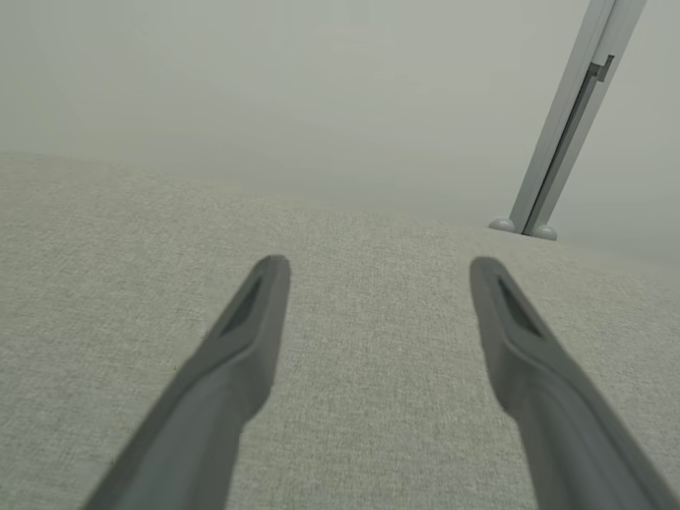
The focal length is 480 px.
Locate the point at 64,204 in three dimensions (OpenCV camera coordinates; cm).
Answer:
(-20.6, -3.9, 38.5)

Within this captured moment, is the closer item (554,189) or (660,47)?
(660,47)

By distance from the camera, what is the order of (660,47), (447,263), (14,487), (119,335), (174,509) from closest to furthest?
(174,509), (14,487), (119,335), (447,263), (660,47)

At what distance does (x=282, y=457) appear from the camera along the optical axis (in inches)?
8.57

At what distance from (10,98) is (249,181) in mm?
380

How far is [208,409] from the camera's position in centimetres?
7.4

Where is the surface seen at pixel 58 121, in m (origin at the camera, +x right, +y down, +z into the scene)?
(-0.431, -0.206, 0.780)

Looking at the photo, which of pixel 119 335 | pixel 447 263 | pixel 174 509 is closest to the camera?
pixel 174 509

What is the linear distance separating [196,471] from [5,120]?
917 millimetres

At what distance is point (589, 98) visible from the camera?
634 millimetres

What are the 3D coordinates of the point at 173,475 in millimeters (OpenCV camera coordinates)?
(-21, 28, 65)

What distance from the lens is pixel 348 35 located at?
25.12 inches

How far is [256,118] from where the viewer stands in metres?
0.72

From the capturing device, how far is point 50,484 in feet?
0.66

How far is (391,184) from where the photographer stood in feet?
2.45

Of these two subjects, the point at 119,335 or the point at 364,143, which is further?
the point at 364,143

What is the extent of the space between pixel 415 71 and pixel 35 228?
492 mm

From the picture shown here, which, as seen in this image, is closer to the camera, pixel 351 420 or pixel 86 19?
pixel 351 420

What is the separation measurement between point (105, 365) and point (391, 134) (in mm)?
541

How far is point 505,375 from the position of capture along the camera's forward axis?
7.9 cm

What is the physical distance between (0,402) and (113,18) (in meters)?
0.61

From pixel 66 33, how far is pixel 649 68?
0.81m

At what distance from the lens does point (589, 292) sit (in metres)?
0.36
